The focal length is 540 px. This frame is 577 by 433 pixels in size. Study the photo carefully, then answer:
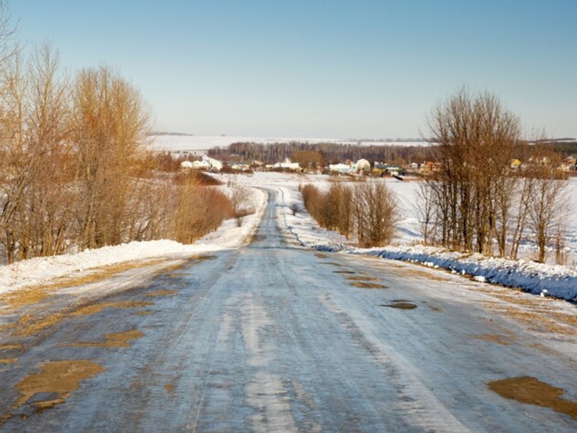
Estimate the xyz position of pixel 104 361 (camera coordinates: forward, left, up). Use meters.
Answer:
(5.65, 1.93, -1.51)

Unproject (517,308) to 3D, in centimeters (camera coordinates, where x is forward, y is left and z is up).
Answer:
(941, -398, -160)

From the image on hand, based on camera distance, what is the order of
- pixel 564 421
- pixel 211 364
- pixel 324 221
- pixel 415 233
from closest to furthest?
1. pixel 564 421
2. pixel 211 364
3. pixel 415 233
4. pixel 324 221

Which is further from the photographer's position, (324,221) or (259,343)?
(324,221)

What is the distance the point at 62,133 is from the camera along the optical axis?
2202 centimetres

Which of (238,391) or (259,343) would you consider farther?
(259,343)

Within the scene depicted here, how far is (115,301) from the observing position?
9.30 metres

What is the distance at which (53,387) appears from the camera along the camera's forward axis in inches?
189

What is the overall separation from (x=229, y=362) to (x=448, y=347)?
270cm

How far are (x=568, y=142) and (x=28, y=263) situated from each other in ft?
254

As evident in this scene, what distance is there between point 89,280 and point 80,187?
16.4 meters

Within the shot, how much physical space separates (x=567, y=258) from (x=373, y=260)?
75.2 ft

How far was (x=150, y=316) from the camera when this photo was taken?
316 inches

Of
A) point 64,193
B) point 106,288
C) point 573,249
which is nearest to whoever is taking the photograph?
point 106,288

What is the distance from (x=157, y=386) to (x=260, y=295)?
5.24 m

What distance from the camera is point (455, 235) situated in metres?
31.7

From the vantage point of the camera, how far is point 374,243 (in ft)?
142

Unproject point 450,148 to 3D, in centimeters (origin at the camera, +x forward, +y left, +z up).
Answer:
(2944, -883, 369)

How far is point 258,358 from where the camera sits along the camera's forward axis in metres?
5.78

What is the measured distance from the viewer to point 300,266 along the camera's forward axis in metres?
15.8

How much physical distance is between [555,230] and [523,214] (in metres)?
9.66

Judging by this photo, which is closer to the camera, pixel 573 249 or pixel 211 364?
pixel 211 364

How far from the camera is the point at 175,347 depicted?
6.19 m
